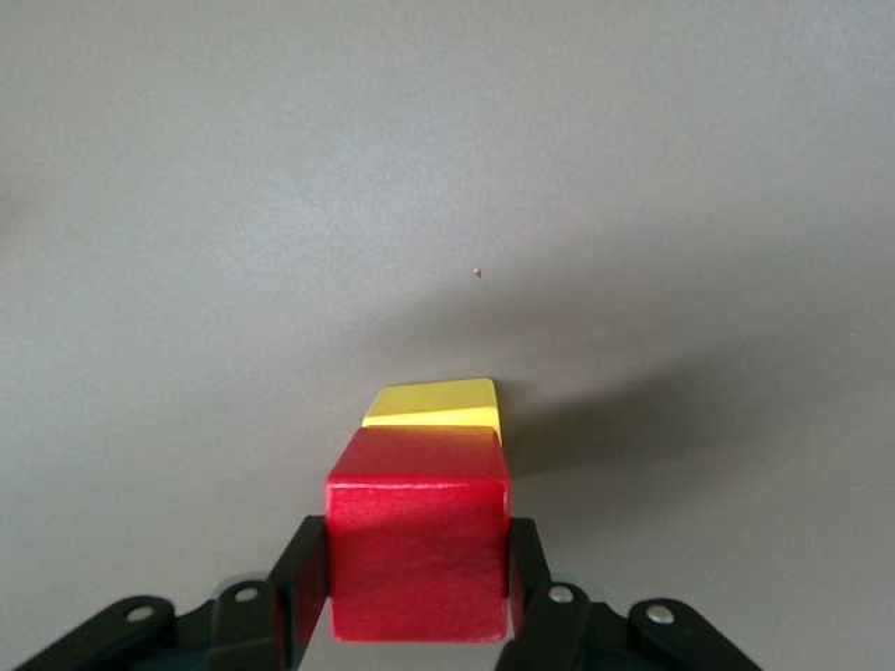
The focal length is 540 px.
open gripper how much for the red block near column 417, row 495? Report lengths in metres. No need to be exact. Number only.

0.05

